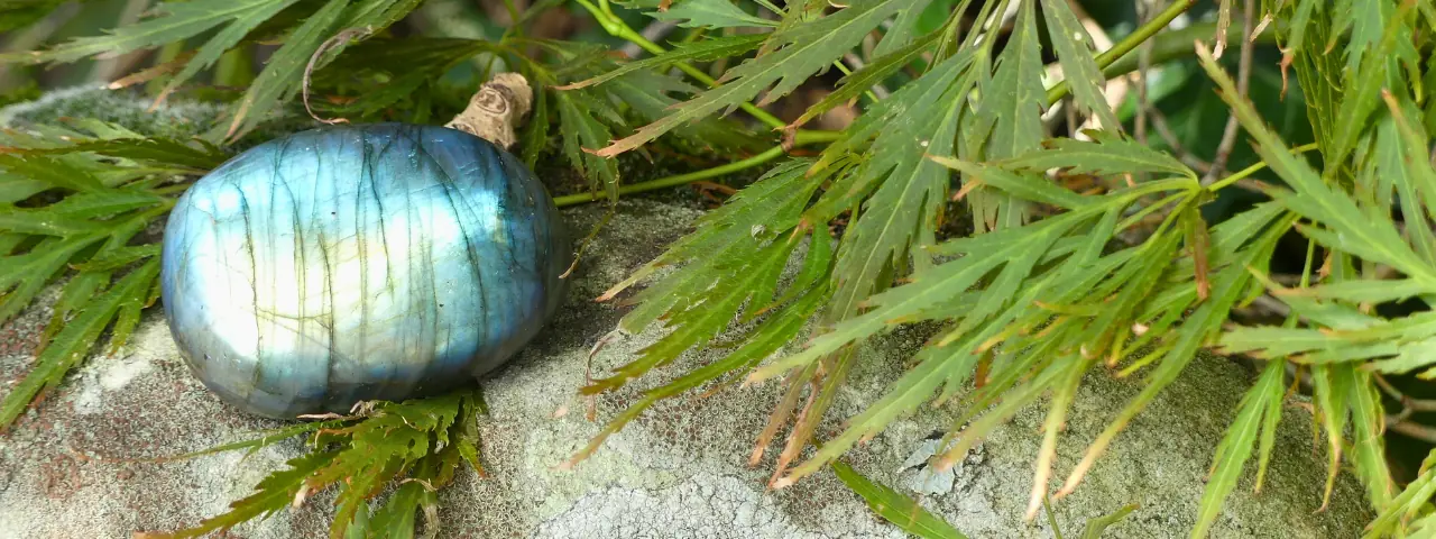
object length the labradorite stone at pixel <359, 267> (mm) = 55
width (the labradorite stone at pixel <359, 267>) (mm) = 37
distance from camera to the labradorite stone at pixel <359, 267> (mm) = 170
